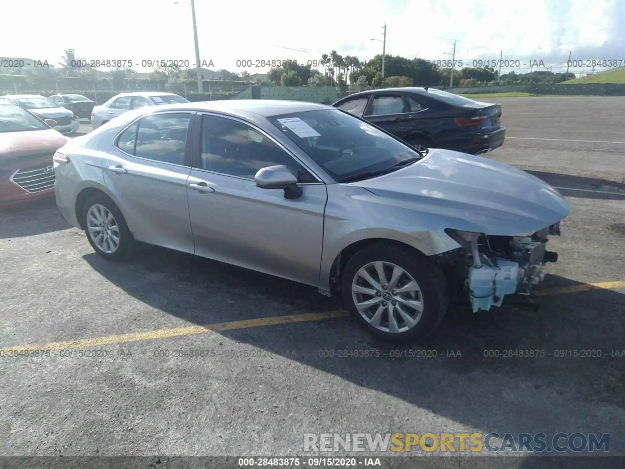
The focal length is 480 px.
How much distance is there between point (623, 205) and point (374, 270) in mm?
5037

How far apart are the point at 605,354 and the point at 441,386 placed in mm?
1211

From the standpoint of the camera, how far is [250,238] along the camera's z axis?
3992 mm

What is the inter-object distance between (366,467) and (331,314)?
1613mm

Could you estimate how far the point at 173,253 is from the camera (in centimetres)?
551

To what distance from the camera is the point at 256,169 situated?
3975 millimetres

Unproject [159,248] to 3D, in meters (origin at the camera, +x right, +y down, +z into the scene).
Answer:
(-1.80, 0.16, 5.63)

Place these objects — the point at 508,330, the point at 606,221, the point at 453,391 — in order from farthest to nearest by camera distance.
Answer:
the point at 606,221 → the point at 508,330 → the point at 453,391

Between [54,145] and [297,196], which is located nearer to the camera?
[297,196]

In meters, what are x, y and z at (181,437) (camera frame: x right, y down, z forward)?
(-0.74, 1.15, 2.72)

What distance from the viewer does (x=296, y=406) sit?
293 cm

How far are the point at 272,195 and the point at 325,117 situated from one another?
46.2 inches

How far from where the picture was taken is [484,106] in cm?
827

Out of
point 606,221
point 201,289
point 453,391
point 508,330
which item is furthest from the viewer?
point 606,221

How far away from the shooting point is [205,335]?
376 centimetres

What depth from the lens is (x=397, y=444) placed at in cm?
263

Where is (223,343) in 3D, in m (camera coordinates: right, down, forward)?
(-0.67, 0.83, 3.64)

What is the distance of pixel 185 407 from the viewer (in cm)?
296

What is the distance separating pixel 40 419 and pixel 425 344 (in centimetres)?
257

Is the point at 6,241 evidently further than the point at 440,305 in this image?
Yes

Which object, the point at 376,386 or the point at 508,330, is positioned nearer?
the point at 376,386

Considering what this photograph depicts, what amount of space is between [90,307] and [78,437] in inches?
68.5

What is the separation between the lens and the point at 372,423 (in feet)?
9.09
